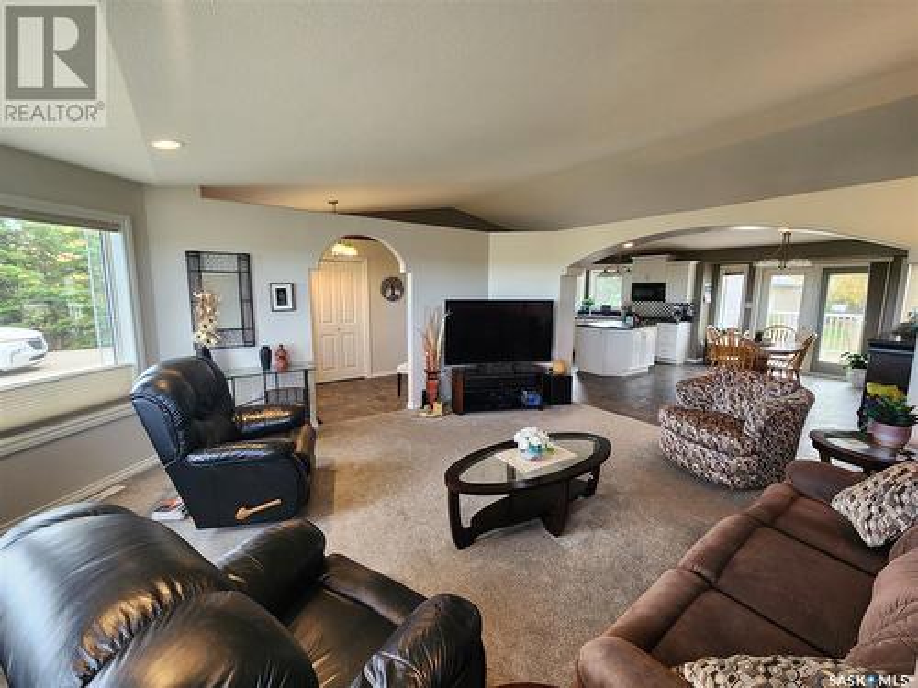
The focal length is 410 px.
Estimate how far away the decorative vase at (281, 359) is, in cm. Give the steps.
Edge pixels: (280, 344), (282, 372)
True size ≈ 29.0 cm
Size in the image = √((282 − 280)² + (372 − 344)²) = 28 px
Distance from the camera = focal length × true size ÷ size in the image = 410 × 29.0 ÷ 28 = 424.6 cm
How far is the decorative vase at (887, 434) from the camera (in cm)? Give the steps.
Edge pixels: (866, 431), (911, 437)
True size ≈ 27.2 cm
Size in the image = √((911 − 866)² + (437 − 431)²) = 45 px
Distance from the camera = focal length × true size ÷ size in the image = 410 × 27.2 ÷ 45 = 247.8 cm
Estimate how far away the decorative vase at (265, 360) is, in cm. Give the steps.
Edge pixels: (265, 344), (265, 371)
True size ≈ 27.2 cm
Size in the image = 371 − 344 = 27 px
Distance from the camera = focal length × true size ÷ size in the image = 410 × 27.2 ÷ 27 = 413.0 cm
